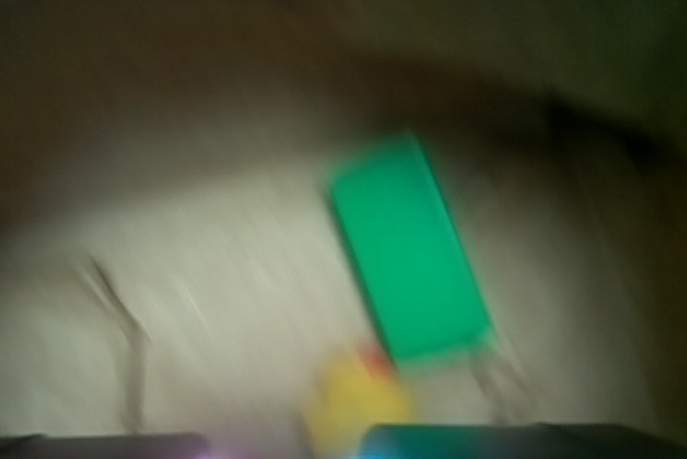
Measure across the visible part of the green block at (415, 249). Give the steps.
Actual span ~ 2.9 cm
Opposite edges: (357, 273), (455, 234)
Span in the image = sqrt((455 - 357)**2 + (273 - 234)**2) = 105 px
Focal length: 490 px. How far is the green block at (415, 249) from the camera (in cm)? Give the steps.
Distance = focal length * actual span / span in the image = 490 * 2.9 / 105 = 13.5 cm
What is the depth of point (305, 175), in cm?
15.0
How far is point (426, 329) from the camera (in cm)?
13.4
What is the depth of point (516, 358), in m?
0.146
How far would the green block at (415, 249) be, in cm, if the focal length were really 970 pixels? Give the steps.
Distance = focal length * actual span / span in the image = 970 * 2.9 / 105 = 26.8 cm
